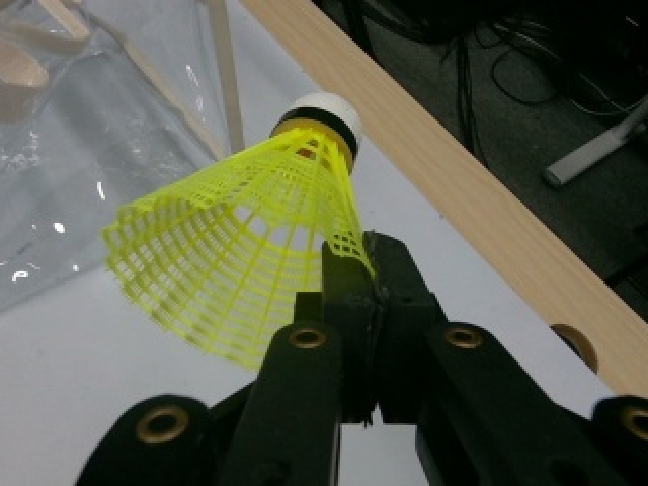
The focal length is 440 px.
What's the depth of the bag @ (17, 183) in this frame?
32.0 centimetres

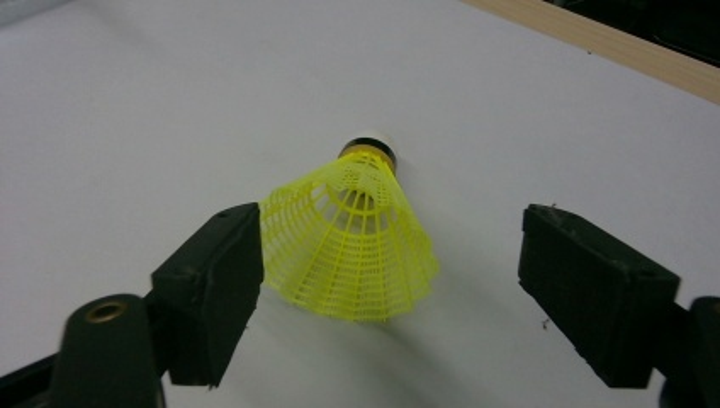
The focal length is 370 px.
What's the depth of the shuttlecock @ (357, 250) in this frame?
15.7 centimetres

